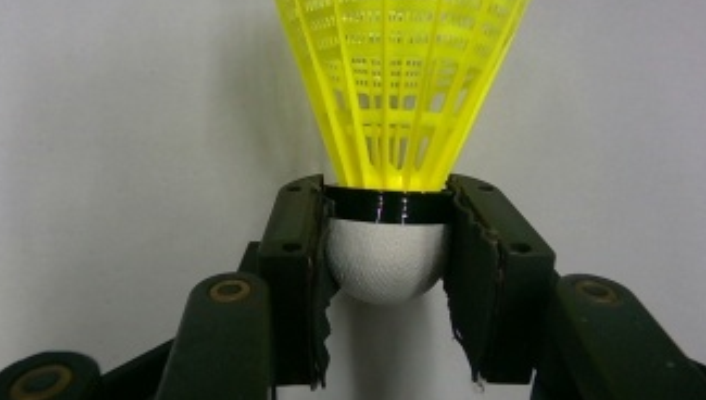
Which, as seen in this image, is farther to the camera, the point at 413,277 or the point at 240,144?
the point at 240,144

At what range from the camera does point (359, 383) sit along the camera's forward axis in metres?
0.120

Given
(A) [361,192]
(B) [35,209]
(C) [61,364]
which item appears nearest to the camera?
(C) [61,364]

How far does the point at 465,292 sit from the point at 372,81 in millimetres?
40

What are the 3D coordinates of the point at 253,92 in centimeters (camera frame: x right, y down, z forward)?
(-2.8, -3.0, 13.2)

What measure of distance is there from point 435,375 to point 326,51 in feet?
0.282

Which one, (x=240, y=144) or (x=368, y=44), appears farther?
(x=240, y=144)

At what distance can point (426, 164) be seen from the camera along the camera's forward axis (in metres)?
0.080

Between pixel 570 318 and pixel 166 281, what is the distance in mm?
97

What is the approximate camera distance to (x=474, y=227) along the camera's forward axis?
8.0 cm

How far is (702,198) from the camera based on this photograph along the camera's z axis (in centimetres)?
13.5

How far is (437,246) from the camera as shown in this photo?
85mm

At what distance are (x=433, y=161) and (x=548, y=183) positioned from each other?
0.066 meters

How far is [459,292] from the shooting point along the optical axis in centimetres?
8.7

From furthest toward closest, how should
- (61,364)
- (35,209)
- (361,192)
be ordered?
(35,209) → (361,192) → (61,364)

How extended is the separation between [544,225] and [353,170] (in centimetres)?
7.3

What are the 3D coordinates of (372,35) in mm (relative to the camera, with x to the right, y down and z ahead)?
(3, -25, 73)

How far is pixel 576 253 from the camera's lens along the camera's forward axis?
0.130 m

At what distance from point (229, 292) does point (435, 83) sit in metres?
0.046

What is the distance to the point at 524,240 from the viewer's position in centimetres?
7.4

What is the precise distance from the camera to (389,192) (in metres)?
0.079

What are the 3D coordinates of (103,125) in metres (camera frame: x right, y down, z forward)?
(-0.069, -0.021, 0.128)

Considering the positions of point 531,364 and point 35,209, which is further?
point 35,209
